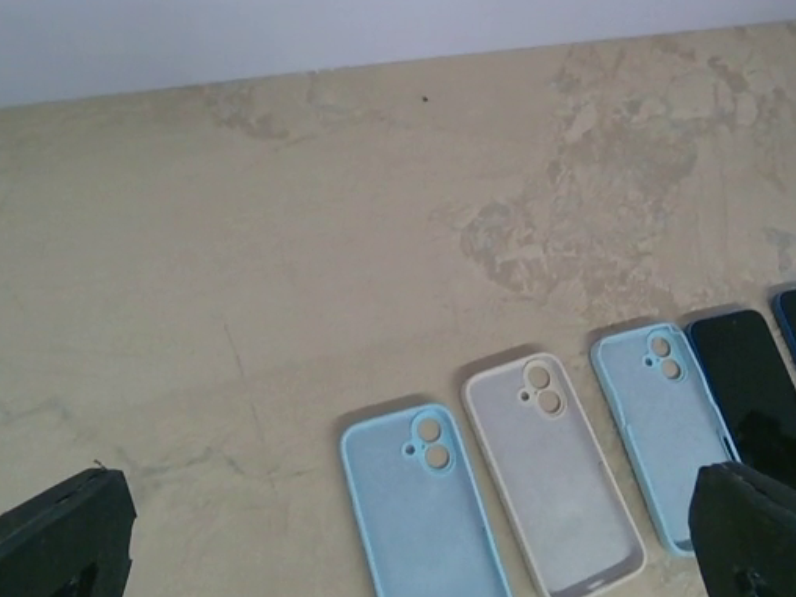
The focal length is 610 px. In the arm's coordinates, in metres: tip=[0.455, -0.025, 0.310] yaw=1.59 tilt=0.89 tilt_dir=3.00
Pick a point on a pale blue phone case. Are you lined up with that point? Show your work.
Pale blue phone case: at (669, 420)
Spot straight below the gripper: (313, 547)
Gap right in the picture ≈ 0.245 m
Gap up in the picture ≈ 0.081 m
Picture right, in the arm's axes = (cos(yaw), sin(yaw)) = (cos(1.59), sin(1.59)) = (-0.019, 1.000)
Picture up, in the arm's axes = (-sin(yaw), cos(yaw)) = (-1.000, -0.019)
Move = gap right × picture right + gap up × picture up = 0.245 × (-0.019, 1.000) + 0.081 × (-1.000, -0.019) = (-0.086, 0.243) m
Target = tip + move = (0.455, -0.025) + (-0.086, 0.243) = (0.369, 0.218) m
Distance to move = √((-0.086)² + 0.243²) = 0.258 m
Lined up (within 0.02 m)? 0.258 ≥ 0.02, so no
